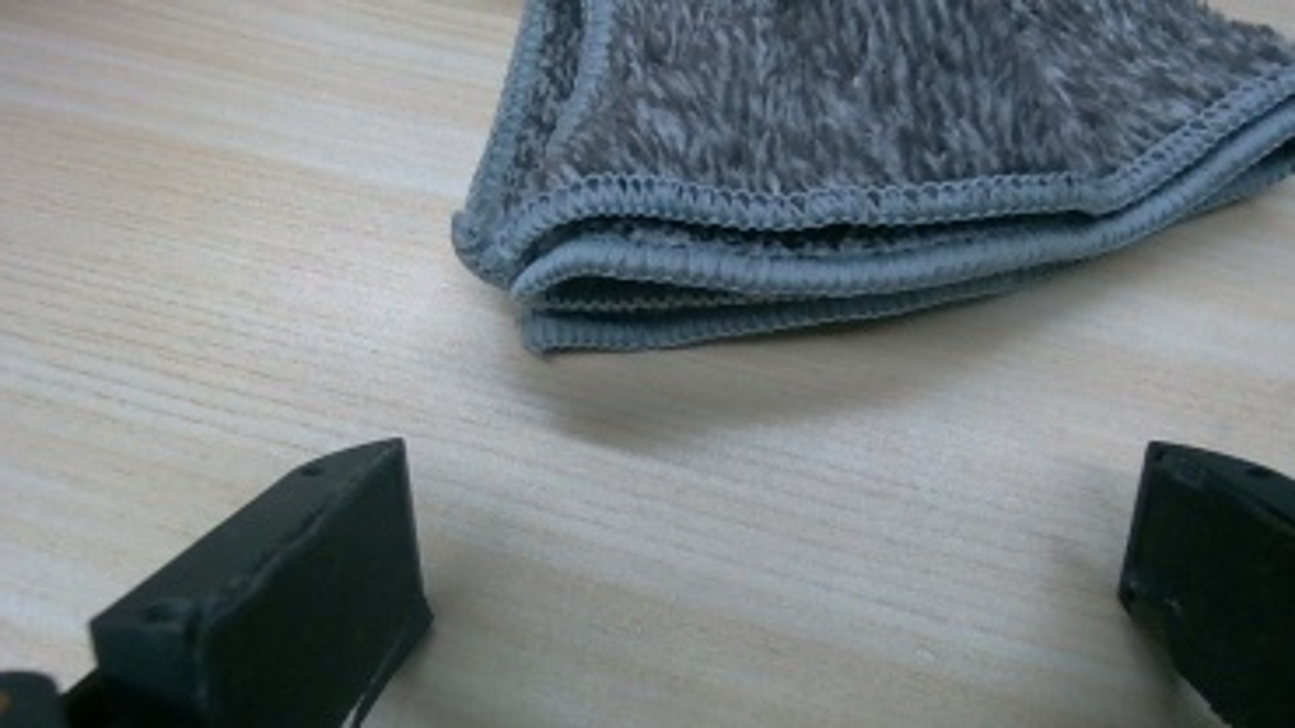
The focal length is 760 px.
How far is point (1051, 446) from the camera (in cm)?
10.9
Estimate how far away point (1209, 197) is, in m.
0.123
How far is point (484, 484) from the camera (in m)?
0.104
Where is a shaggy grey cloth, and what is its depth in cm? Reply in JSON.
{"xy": [778, 166], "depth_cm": 9.7}
